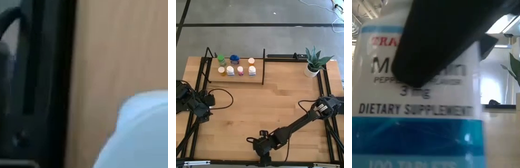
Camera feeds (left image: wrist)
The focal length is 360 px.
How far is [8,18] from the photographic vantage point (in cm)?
17.1

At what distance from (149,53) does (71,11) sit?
4.3 cm

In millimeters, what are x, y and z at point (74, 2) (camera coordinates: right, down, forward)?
(-4, -37, 171)

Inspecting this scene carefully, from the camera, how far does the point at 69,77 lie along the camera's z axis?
0.542 feet

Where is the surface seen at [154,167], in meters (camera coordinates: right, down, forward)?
(0.013, 0.015, 0.064)

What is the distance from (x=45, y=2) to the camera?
0.17 m

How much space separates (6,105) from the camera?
0.16 metres

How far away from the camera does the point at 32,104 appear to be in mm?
166

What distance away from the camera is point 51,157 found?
0.16m

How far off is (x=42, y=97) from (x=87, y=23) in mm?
38

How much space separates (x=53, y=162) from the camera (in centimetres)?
15.8

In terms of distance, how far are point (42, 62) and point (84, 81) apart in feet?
0.07

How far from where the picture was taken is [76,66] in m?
0.17

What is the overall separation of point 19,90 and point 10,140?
24 millimetres

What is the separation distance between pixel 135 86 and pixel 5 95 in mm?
54

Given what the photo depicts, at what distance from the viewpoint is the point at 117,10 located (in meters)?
0.16

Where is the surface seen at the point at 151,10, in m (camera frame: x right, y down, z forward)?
(0.029, -0.031, 0.153)
